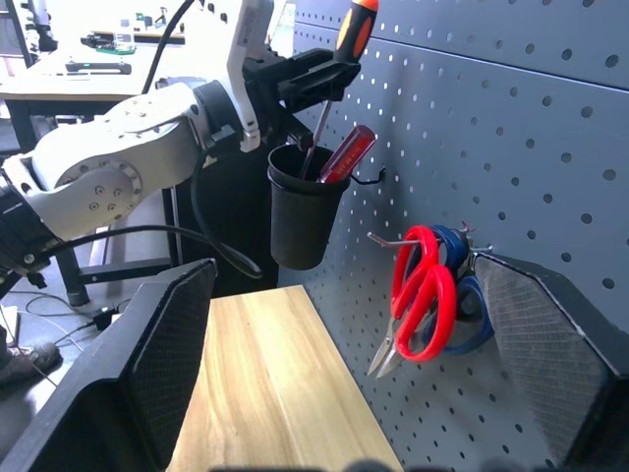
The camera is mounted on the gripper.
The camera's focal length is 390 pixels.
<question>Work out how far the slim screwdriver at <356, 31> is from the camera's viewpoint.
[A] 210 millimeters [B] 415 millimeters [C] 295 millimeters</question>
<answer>[C]</answer>
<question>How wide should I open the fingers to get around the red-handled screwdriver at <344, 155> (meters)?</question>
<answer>0.022 meters</answer>
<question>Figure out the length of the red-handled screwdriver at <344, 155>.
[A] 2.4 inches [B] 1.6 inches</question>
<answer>[A]</answer>
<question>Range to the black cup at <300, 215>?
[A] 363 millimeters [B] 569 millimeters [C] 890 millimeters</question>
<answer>[A]</answer>
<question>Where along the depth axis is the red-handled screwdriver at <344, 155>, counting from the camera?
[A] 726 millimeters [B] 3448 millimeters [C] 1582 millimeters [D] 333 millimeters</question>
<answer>[D]</answer>
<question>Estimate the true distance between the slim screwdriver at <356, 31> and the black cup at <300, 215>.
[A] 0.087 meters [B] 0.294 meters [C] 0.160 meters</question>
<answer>[C]</answer>
